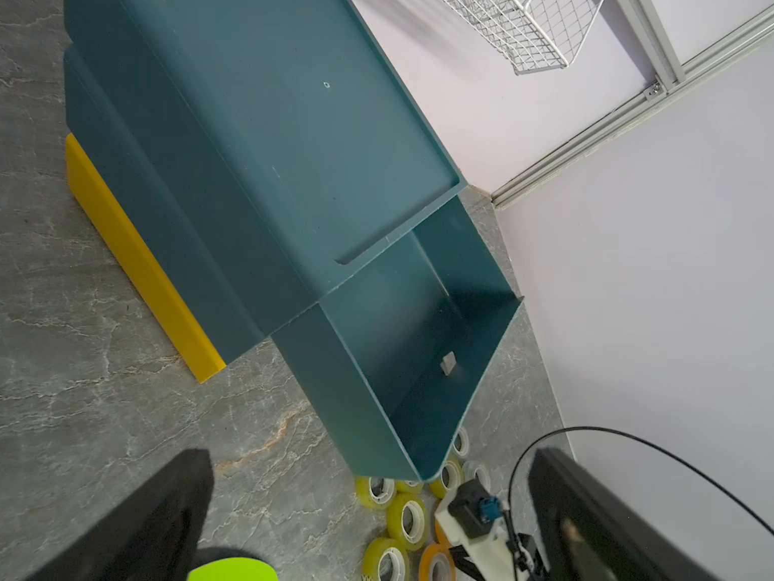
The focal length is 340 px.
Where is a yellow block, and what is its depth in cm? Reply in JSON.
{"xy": [86, 184], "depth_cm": 26.6}
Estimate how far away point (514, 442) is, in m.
0.561
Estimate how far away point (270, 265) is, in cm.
16.7
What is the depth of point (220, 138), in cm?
15.4
